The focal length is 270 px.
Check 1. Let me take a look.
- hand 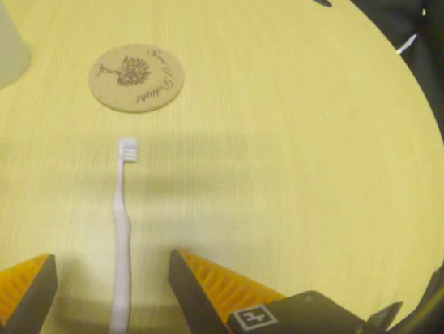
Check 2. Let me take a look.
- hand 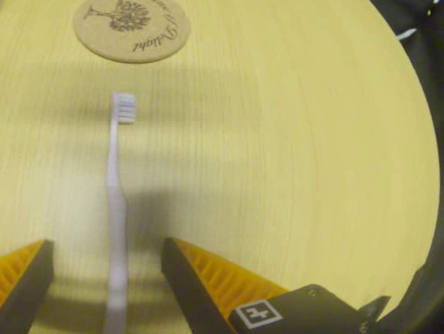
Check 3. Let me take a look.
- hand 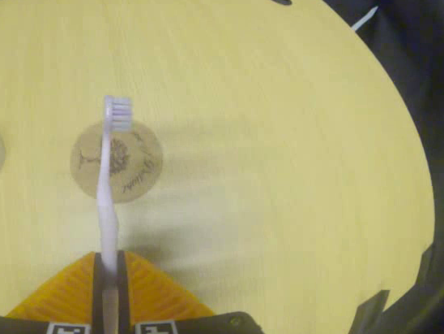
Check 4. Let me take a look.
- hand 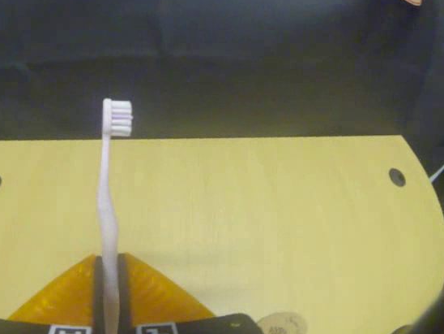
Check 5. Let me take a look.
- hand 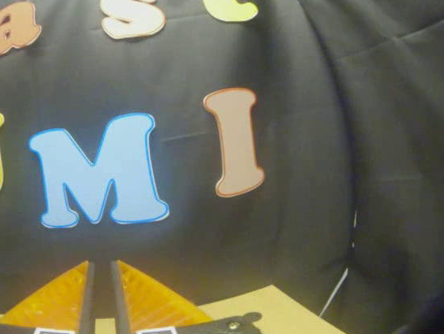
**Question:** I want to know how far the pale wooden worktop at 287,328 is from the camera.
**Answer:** 58.2 cm

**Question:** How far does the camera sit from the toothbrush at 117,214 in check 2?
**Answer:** 13.3 cm

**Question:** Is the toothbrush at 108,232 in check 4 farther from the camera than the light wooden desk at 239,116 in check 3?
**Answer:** Nope

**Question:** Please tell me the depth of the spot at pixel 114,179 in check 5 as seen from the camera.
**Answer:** 58.9 cm

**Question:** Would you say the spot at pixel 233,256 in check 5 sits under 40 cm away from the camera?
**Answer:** Nope

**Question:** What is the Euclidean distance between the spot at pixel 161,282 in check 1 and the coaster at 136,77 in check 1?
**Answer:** 18.9 cm

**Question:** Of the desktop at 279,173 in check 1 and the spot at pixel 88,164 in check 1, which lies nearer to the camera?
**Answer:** The spot at pixel 88,164 in check 1

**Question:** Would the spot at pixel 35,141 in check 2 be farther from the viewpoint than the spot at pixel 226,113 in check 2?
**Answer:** Nope

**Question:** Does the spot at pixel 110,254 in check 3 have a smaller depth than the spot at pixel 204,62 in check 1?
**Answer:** Yep

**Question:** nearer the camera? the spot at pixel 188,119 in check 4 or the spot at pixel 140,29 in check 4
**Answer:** The spot at pixel 140,29 in check 4

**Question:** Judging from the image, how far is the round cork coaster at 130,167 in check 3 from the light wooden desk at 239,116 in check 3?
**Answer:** 12.3 cm

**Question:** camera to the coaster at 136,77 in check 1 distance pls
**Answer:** 21.6 cm

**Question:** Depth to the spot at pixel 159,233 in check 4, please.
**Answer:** 37.6 cm

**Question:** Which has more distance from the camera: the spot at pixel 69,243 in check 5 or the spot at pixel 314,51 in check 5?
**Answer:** The spot at pixel 314,51 in check 5

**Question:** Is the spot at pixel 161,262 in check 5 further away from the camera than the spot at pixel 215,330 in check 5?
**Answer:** Yep

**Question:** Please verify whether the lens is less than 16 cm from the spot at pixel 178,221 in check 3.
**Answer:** Nope

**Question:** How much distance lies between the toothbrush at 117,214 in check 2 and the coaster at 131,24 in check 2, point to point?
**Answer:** 14.8 cm

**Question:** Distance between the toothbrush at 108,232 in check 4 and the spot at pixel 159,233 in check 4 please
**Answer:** 26.1 cm

